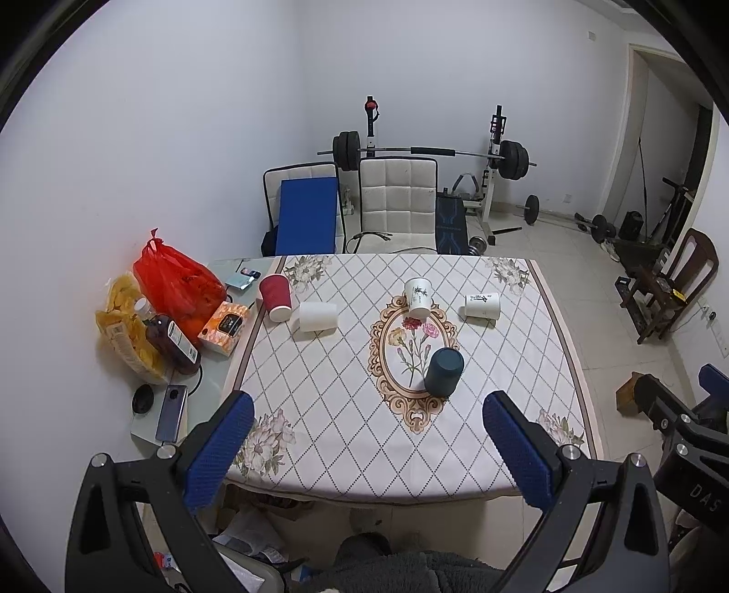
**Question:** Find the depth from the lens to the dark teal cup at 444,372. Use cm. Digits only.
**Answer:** 50

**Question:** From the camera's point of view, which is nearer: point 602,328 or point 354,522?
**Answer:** point 354,522

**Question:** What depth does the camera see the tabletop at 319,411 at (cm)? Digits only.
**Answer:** 56

